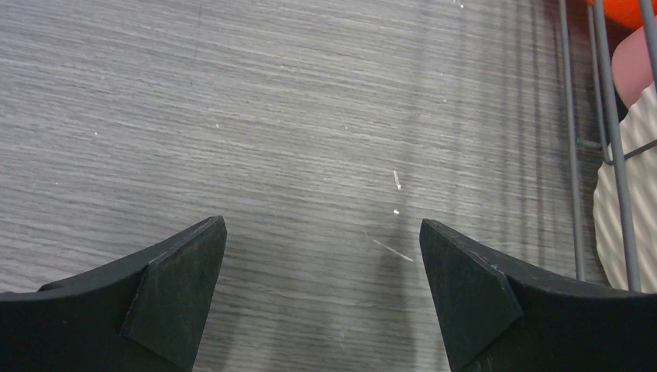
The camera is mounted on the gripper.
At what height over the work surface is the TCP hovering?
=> 1.6cm
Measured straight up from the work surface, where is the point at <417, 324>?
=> 0.0cm
